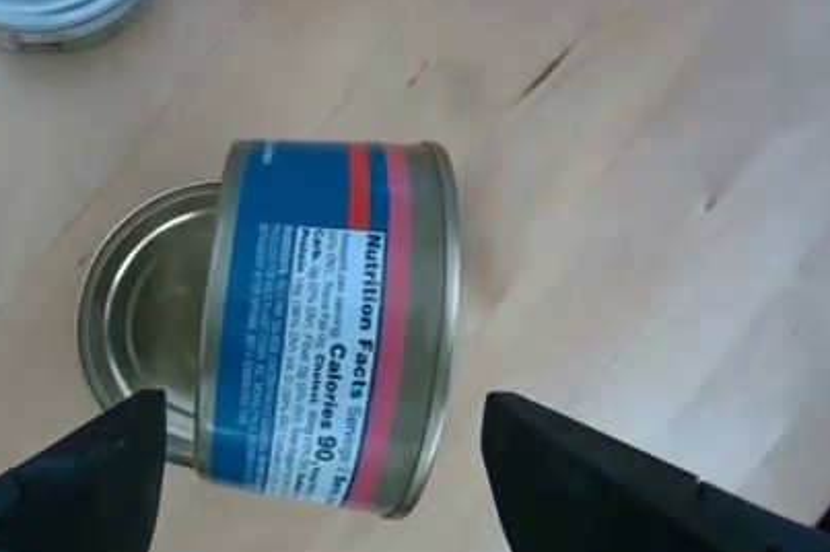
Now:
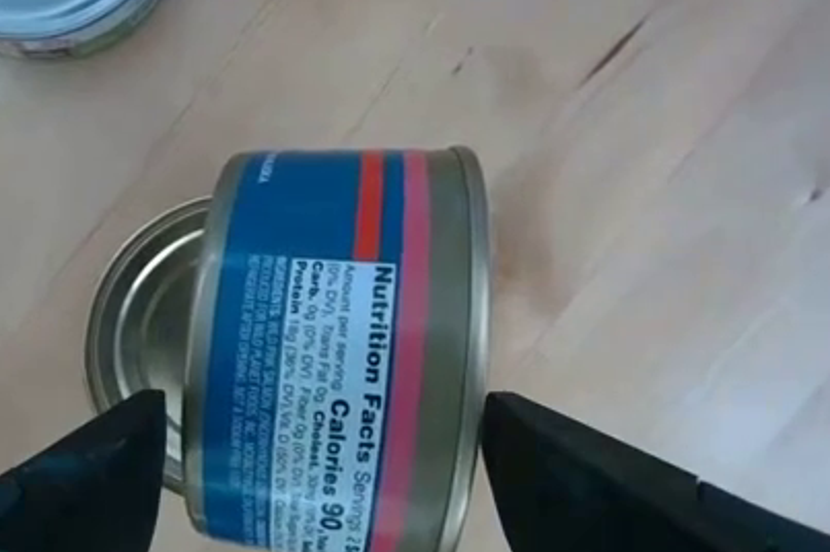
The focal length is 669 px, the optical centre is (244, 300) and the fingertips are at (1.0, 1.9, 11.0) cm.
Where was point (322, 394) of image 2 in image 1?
[323, 339]
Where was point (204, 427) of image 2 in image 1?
[219, 368]
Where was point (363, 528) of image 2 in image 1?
[352, 458]
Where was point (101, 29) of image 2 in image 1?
[95, 27]
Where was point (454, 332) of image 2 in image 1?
[431, 292]
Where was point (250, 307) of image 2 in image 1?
[261, 267]
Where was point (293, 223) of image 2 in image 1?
[295, 198]
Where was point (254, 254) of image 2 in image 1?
[264, 222]
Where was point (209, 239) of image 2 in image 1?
[221, 211]
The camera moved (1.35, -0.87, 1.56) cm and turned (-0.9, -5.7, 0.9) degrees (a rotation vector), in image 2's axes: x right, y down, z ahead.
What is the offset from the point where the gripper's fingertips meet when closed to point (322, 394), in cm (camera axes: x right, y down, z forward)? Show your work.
Match in image 1: (323, 339)
Lens distortion: small
With the camera's turn undone = (323, 339) rotated by (0.9, 5.7, -0.9) degrees = (392, 327)
Shift in x = 392 - 322 = 70 px
Pixels from centre = 392 - 244 = 148 px
Depth = (focal length * move right - pixels from centre * move ahead) / shift = (669 * 1.35 - 148 * 1.56) / 70 = (903.15 - 230.88) / 70 = 672.27 / 70 = 9.6 cm
Right of the camera = (x - centre x) * depth / focal length = (322 - 244) * 9.6 / 669 = 1.1 cm
Down from the camera = (y - centre y) * depth / focal length = (394 - 300) * 9.6 / 669 = 1.3 cm
Offset = (right, down, depth) - fingertips = (1.1, 1.3, 9.6) - (1.0, 1.9, 11.0) = (0.1, -0.6, -1.4) cm
Would the fingertips close on that exact spot? yes
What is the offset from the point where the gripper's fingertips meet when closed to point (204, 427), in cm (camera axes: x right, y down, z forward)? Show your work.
Match in image 1: (219, 368)
Lens distortion: small
With the camera's turn undone = (219, 368) rotated by (0.9, 5.7, -0.9) degrees = (287, 357)
Shift in x = 287 - 204 = 83 px
Pixels from centre = 287 - 244 = 43 px
Depth = (focal length * move right - pixels from centre * move ahead) / shift = (669 * 1.35 - 43 * 1.56) / 83 = (903.15 - 67.08) / 83 = 836.07 / 83 = 10.1 cm
Right of the camera = (x - centre x) * depth / focal length = (204 - 244) * 10.1 / 669 = -0.6 cm
Down from the camera = (y - centre y) * depth / focal length = (427 - 300) * 10.1 / 669 = 1.9 cm
Offset = (right, down, depth) - fingertips = (-0.6, 1.9, 10.1) - (1.0, 1.9, 11.0) = (-1.6, 0.0, -0.9) cm
Would the fingertips close on that exact spot? yes
